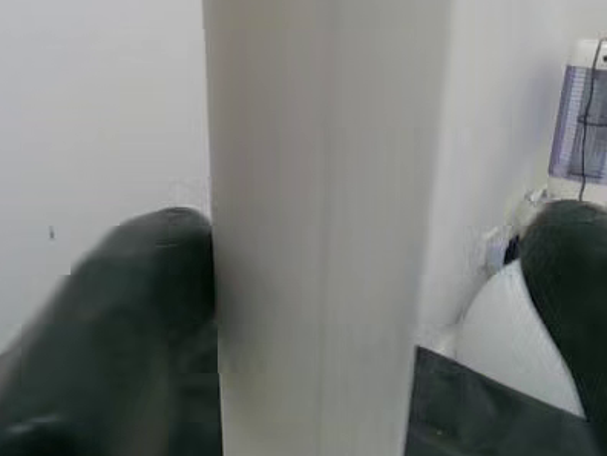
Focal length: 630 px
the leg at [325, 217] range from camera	0.08 m
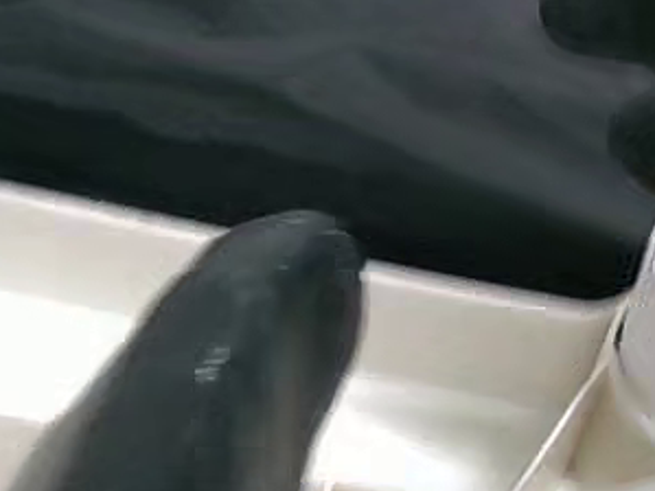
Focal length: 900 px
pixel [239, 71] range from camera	0.29 m
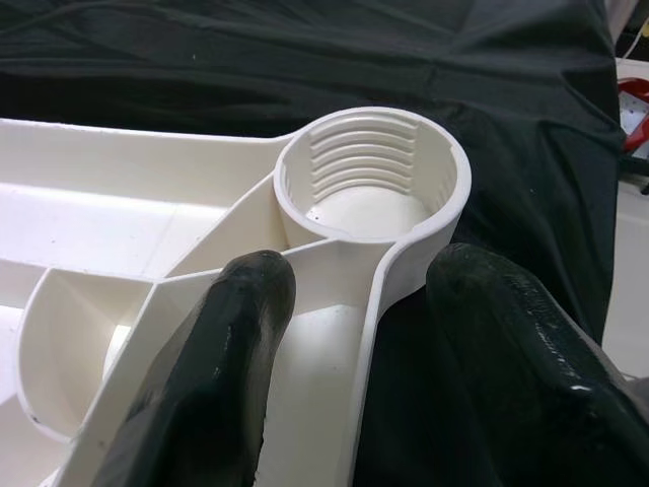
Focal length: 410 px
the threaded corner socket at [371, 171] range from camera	0.17 m
